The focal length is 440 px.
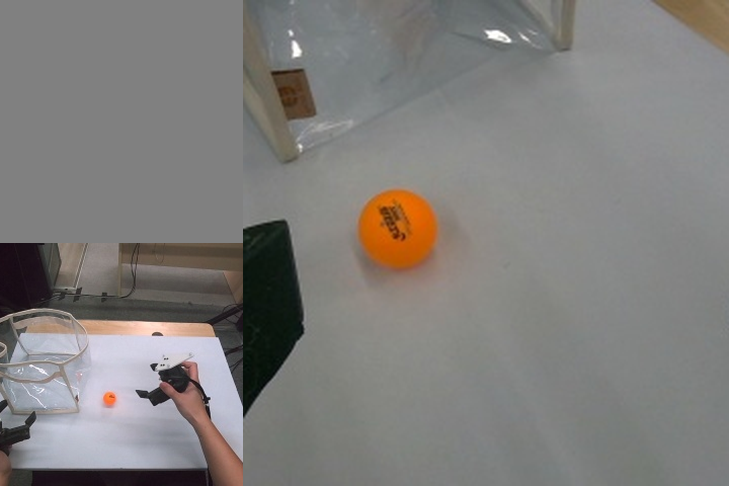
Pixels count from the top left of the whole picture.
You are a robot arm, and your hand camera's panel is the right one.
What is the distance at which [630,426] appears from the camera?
196mm

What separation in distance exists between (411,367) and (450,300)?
39 mm

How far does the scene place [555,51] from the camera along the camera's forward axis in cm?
33.9

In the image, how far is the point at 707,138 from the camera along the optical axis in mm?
292

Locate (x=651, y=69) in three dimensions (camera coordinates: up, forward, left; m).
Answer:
(0.130, 0.329, -0.124)

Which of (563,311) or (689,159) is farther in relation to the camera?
(689,159)

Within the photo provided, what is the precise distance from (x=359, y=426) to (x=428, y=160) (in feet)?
0.520

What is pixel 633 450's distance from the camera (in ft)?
0.627

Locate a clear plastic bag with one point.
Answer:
(363, 49)

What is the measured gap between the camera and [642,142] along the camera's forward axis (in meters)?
0.289

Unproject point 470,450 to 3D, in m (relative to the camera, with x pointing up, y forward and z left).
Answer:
(-0.090, 0.190, 0.007)

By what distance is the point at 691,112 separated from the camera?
30.5 centimetres

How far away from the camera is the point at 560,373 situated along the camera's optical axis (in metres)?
0.208

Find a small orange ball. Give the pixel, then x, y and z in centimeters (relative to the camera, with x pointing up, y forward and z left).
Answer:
(397, 227), at (0.7, 20.8, 4.2)

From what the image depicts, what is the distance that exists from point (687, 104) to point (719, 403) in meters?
0.206

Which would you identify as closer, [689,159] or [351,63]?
[689,159]

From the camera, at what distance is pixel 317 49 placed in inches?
13.16

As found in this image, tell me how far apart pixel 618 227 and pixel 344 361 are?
0.164 meters

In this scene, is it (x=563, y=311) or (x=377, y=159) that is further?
(x=377, y=159)
